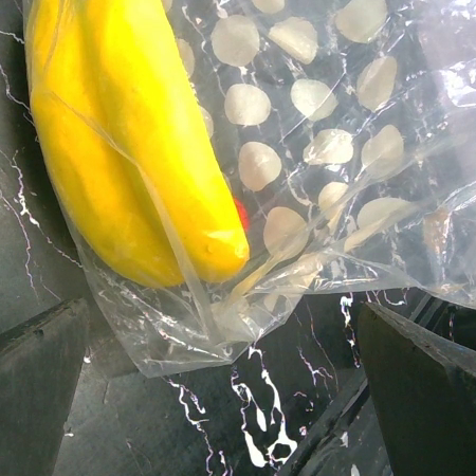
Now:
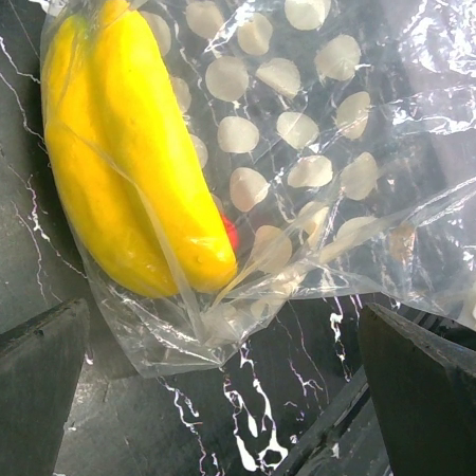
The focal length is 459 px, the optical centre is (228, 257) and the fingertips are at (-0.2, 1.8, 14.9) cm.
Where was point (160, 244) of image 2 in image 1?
[164, 231]
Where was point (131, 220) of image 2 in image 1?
[132, 204]
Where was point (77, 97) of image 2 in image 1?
[67, 60]
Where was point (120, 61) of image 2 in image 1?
[117, 17]
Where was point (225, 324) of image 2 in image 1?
[240, 322]
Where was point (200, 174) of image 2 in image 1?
[211, 151]
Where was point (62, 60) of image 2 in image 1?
[49, 16]
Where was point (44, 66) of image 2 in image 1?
[28, 22]
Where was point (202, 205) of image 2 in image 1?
[213, 187]
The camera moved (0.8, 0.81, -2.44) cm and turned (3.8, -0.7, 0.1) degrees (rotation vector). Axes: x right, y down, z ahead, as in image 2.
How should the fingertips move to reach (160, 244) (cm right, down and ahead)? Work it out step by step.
Match in image 1: (164, 231)
Lens distortion: small
Without the rotation = (164, 231) rotated by (-3.8, 0.7, -0.1) degrees = (170, 262)
Parallax in y = 262 - 244 = 18 px
Pixels from centre = 262 - 257 = 5 px
Depth = (focal length × move down - pixels from centre × move ahead) / parallax = (459 × 0.81 - 5 × (-2.44)) / 18 = (371.79 - (-12.2)) / 18 = 383.99 / 18 = 21.3 cm
Right of the camera = (x - centre x) × depth / focal length = (160 - 228) × 21.3 / 459 = -3.2 cm
Down from the camera = (y - centre y) × depth / focal length = (244 - 257) × 21.3 / 459 = -0.6 cm
From the fingertips = (right, down, depth) - fingertips = (-3.2, -0.6, 21.3) - (-0.2, 1.8, 14.9) = (-3.0, -2.4, 6.4) cm
Between the fingers? no
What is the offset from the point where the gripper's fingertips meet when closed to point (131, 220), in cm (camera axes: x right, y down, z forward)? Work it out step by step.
Match in image 1: (132, 204)
Lens distortion: small
Without the rotation = (132, 204) rotated by (-3.8, 0.7, -0.1) degrees = (138, 235)
Parallax in y = 235 - 220 = 15 px
Pixels from centre = 235 - 257 = -22 px
Depth = (focal length × move down - pixels from centre × move ahead) / parallax = (459 × 0.81 - (-22) × (-2.44)) / 15 = (371.79 - 53.68) / 15 = 318.11 / 15 = 21.2 cm
Right of the camera = (x - centre x) × depth / focal length = (131 - 228) × 21.2 / 459 = -4.5 cm
Down from the camera = (y - centre y) × depth / focal length = (220 - 257) × 21.2 / 459 = -1.7 cm
From the fingertips = (right, down, depth) - fingertips = (-4.5, -1.7, 21.2) - (-0.2, 1.8, 14.9) = (-4.3, -3.5, 6.3) cm
Between the fingers? no
